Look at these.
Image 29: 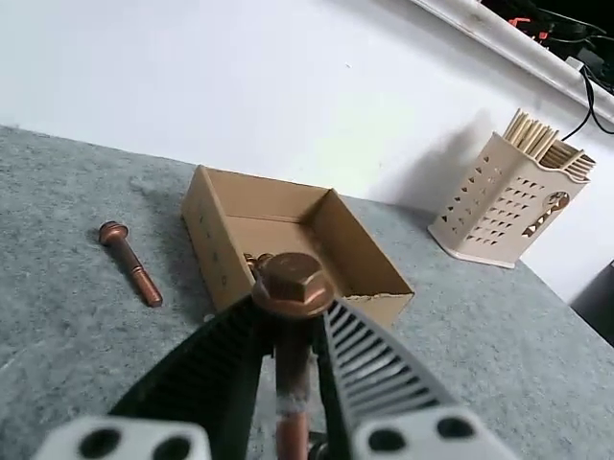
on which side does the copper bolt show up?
left
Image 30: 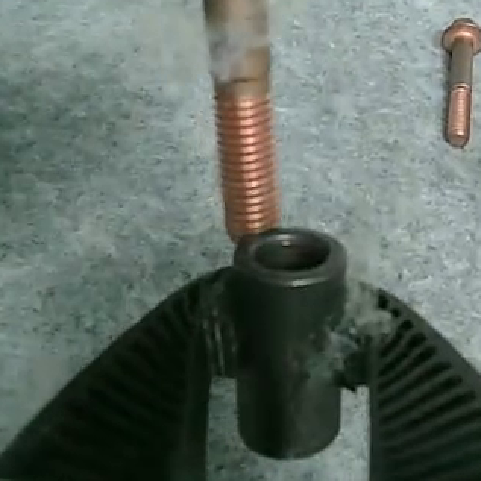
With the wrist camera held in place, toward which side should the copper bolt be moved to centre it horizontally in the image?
left
